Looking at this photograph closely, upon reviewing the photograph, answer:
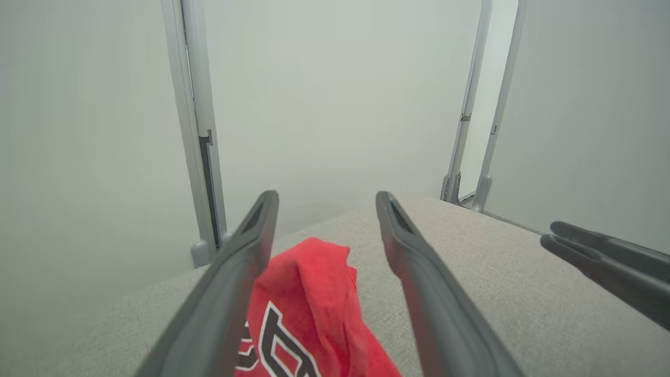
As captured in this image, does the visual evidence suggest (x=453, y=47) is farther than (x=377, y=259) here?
Yes

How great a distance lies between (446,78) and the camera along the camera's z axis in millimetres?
959

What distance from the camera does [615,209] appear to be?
0.805 m

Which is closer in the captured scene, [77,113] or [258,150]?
[77,113]

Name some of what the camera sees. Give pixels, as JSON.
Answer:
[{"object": "garment", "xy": [309, 293]}]

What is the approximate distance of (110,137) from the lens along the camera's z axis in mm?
446

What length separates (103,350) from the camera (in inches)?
8.83

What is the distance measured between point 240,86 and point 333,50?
0.853 feet

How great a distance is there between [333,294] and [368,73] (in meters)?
0.731

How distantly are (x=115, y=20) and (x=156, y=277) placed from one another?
1.689 ft

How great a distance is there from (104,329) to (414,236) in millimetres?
333

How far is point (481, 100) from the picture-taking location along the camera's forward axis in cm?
110.1

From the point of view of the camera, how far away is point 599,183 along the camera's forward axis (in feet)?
2.714

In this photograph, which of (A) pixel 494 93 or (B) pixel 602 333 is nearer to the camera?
(B) pixel 602 333

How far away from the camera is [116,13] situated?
0.397 metres

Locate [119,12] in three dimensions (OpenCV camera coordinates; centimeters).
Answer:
(-35.3, -28.0, 39.9)

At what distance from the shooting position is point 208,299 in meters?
0.061

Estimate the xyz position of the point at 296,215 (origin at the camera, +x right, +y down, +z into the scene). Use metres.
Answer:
(-0.112, 0.098, 0.759)
